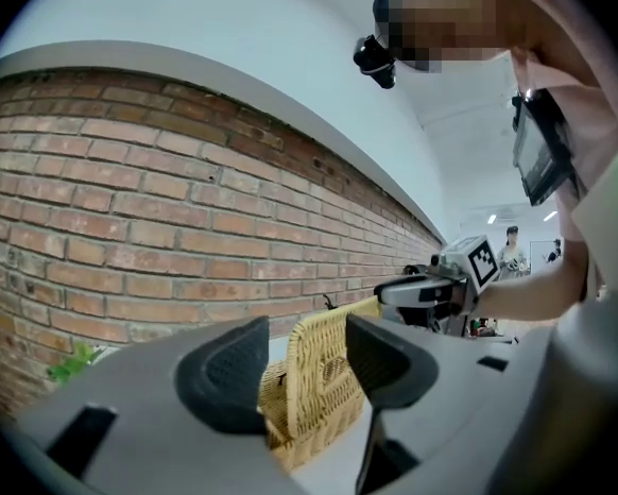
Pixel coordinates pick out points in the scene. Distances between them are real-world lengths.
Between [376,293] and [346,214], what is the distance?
501 millimetres

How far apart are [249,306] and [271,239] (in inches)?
7.82

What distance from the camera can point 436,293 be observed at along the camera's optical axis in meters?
0.183

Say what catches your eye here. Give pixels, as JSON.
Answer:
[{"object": "lid", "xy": [321, 383]}]

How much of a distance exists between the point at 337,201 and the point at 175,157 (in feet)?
1.839

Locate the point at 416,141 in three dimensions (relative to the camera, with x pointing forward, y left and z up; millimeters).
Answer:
(1161, -1018, 980)

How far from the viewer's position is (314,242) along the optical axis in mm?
559

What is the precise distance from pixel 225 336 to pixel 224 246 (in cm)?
35.6

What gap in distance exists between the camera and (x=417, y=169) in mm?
1044

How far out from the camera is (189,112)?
28.2 cm

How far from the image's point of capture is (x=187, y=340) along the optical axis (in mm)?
54

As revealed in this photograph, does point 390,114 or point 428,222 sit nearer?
point 390,114

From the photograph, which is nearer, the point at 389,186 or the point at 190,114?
the point at 190,114

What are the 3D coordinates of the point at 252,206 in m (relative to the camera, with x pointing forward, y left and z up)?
(0.417, 0.156, 0.112)

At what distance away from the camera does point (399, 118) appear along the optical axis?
35.36 inches

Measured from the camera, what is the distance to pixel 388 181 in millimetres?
718

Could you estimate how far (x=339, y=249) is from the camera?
0.643m
